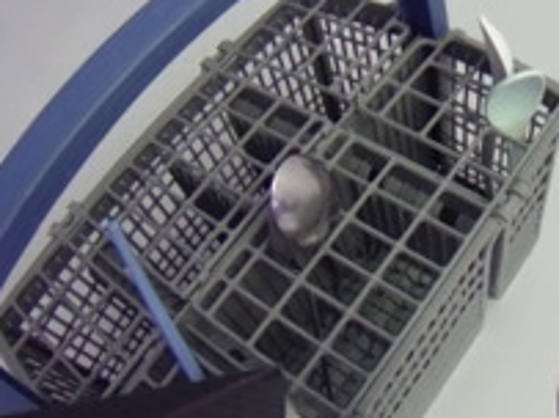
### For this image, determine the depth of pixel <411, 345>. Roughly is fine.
21 centimeters.

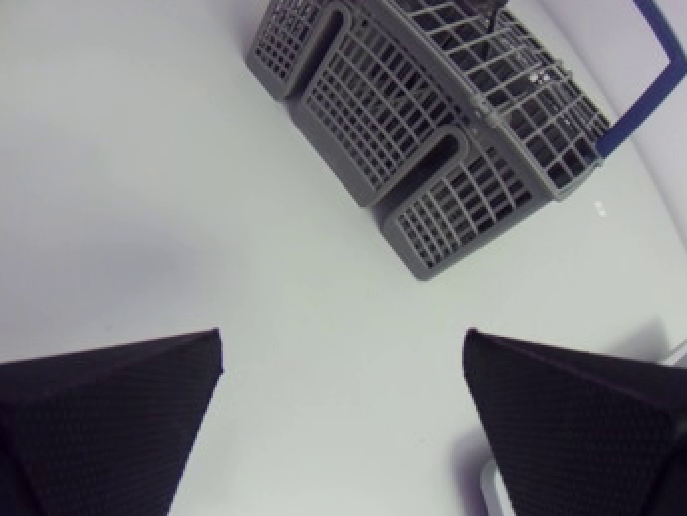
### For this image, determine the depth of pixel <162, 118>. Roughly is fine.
26 centimeters.

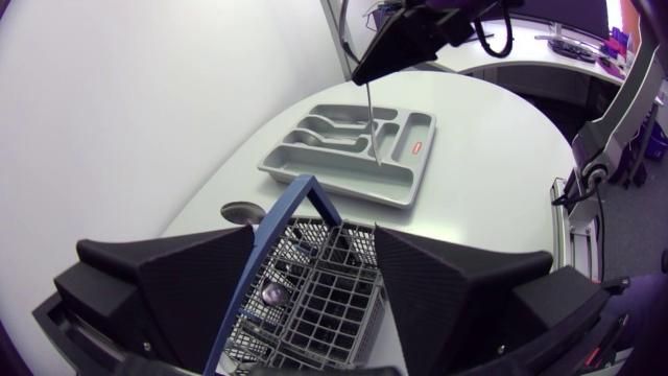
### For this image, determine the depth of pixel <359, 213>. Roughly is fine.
43 centimeters.

